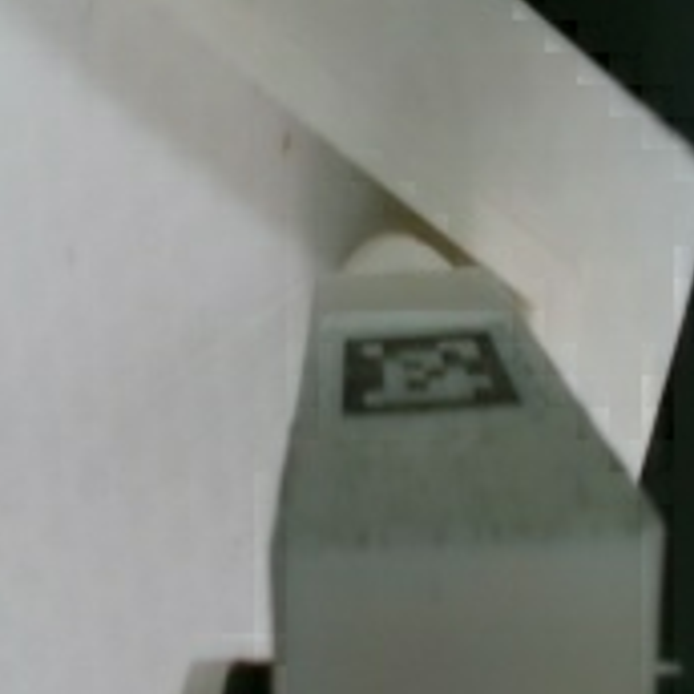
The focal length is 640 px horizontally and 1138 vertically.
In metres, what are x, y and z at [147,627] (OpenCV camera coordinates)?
(-0.046, 0.037, 0.151)

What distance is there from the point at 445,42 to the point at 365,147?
0.018 metres

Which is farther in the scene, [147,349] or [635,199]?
[147,349]

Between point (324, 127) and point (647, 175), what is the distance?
0.195 feet

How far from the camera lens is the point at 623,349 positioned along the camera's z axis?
0.117 metres

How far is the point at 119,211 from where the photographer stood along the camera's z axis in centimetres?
14.3

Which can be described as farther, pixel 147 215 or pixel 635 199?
pixel 147 215

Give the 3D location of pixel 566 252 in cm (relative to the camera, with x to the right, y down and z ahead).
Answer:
(4.1, -1.0, 11.6)

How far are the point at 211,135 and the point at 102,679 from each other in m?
0.075

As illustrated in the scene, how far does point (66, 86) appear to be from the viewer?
0.141 m

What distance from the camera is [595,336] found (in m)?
0.117

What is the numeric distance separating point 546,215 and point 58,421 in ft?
0.355

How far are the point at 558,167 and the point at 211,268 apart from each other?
0.246ft

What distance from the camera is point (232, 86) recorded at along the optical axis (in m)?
0.140

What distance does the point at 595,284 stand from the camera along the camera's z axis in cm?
11.6

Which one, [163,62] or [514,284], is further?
[163,62]

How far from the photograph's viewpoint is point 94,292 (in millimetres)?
145

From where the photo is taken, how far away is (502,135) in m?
0.114

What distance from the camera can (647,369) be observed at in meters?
0.118

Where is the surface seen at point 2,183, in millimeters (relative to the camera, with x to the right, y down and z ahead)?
(-74, -20, 143)

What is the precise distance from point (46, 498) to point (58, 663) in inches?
0.88
